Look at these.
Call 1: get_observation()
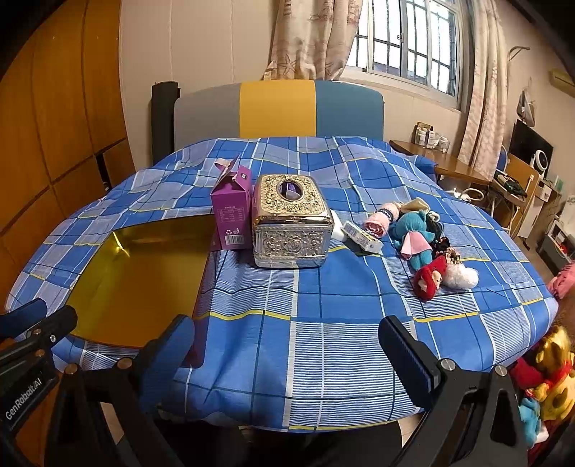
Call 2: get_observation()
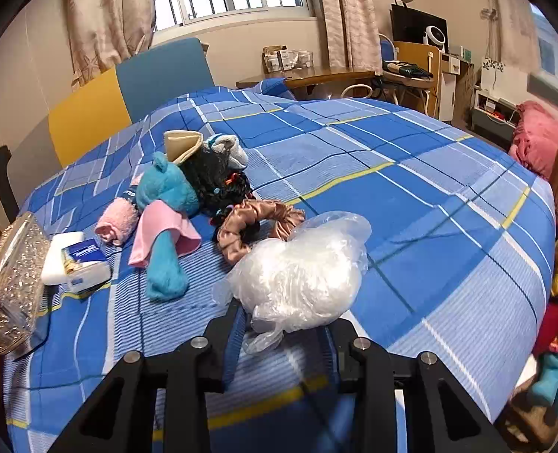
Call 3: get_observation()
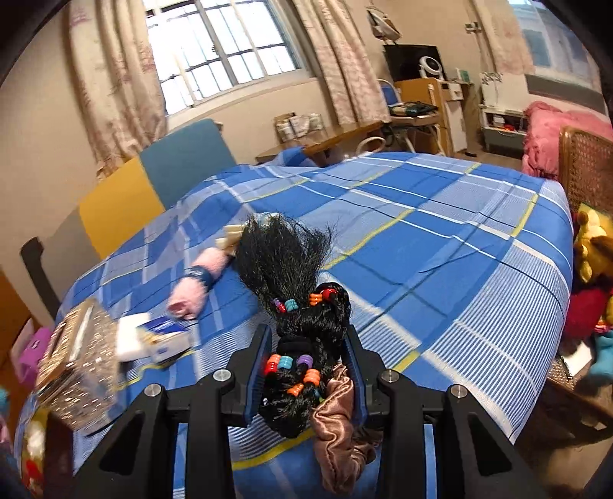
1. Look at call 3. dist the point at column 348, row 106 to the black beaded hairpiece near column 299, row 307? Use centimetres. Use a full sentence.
From the point at column 348, row 106 to the black beaded hairpiece near column 299, row 307 it is 161.2cm.
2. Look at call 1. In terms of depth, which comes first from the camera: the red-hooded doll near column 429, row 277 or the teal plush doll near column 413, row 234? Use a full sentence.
Out of the red-hooded doll near column 429, row 277 and the teal plush doll near column 413, row 234, closest to the camera is the red-hooded doll.
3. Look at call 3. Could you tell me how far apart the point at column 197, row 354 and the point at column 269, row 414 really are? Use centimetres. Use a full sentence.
A string stretched from the point at column 197, row 354 to the point at column 269, row 414 would measure 19.0cm.
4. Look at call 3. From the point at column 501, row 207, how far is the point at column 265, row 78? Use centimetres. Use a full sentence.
The estimated distance from the point at column 265, row 78 to the point at column 501, row 207 is 156.6cm.
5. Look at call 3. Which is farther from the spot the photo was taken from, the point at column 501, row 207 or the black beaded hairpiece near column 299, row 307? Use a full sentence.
Between the point at column 501, row 207 and the black beaded hairpiece near column 299, row 307, the object deeper in the scene is the point at column 501, row 207.
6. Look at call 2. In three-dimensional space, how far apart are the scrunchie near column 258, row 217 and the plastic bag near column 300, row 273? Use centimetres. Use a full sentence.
The distance separating the scrunchie near column 258, row 217 and the plastic bag near column 300, row 273 is roughly 8.5cm.
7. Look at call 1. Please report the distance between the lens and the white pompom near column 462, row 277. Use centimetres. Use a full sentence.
The distance from the camera to the white pompom near column 462, row 277 is 29.8cm.
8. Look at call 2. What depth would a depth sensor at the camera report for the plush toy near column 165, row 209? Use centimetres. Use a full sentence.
From the lens, the plush toy near column 165, row 209 is about 18.1cm away.
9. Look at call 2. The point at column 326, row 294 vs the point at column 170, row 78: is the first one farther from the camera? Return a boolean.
False
